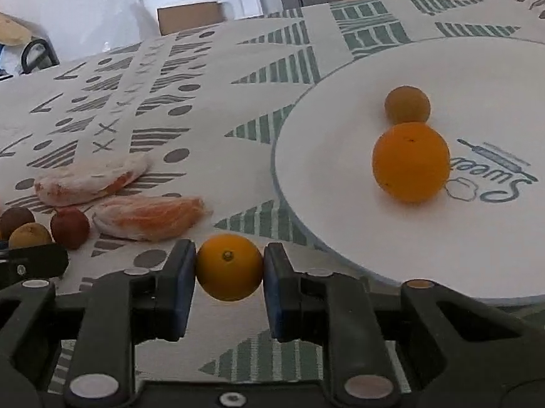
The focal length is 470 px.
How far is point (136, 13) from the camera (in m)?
1.659
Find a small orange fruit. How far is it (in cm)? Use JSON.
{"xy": [408, 154], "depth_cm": 20.4}
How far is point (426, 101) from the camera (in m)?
0.249
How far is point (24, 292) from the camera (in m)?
0.083
